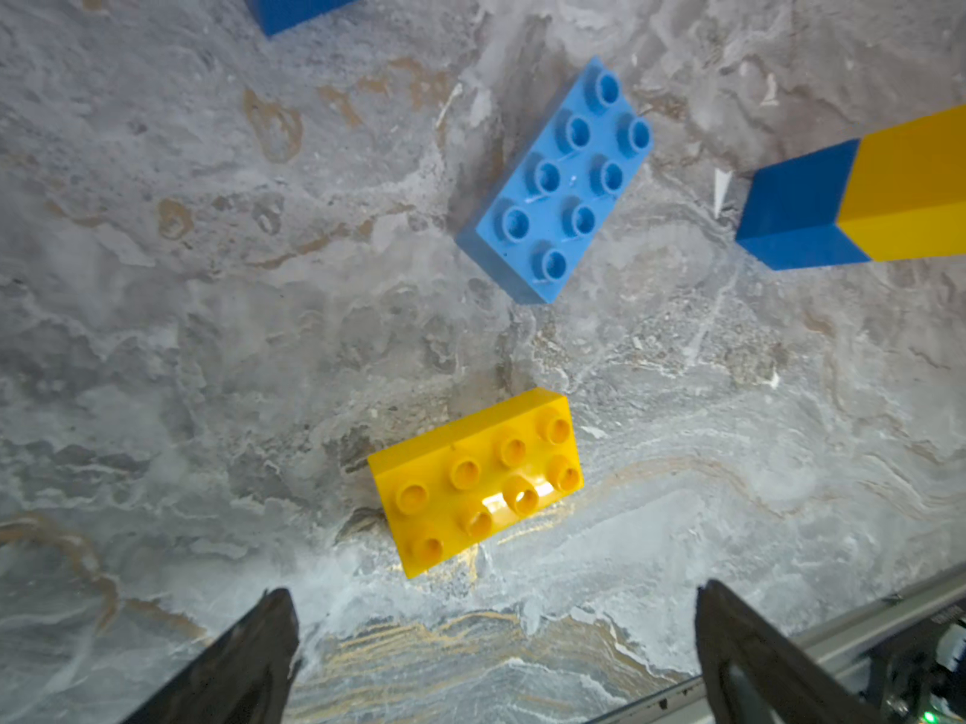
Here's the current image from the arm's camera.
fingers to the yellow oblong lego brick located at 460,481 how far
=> Around 3.1 cm to the yellow oblong lego brick located at 460,481.
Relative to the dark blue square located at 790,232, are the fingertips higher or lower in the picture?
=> In the picture, the fingertips appear lower than the dark blue square located at 790,232.
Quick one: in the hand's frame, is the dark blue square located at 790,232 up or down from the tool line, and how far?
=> The up/down offset of the dark blue square located at 790,232 from the tool axis, in the tool frame, is 6.1 cm up.
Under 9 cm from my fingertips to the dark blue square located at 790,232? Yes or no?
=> no
